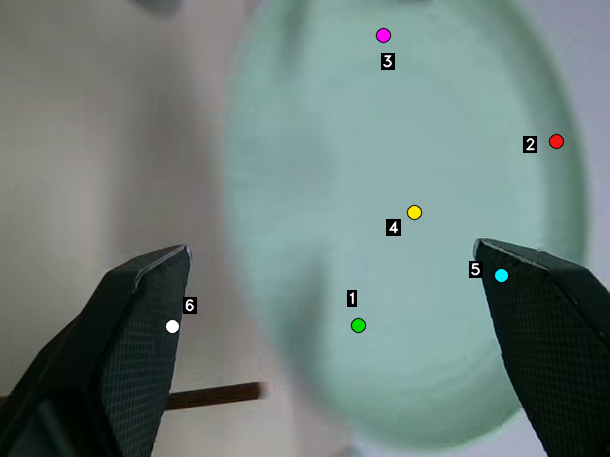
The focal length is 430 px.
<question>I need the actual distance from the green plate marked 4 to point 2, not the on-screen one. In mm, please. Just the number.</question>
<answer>96</answer>
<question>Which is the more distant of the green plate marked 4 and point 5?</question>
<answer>green plate marked 4</answer>
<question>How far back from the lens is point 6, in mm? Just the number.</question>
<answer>87</answer>
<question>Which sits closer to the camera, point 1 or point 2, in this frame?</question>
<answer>point 1</answer>
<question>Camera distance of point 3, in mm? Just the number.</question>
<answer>181</answer>
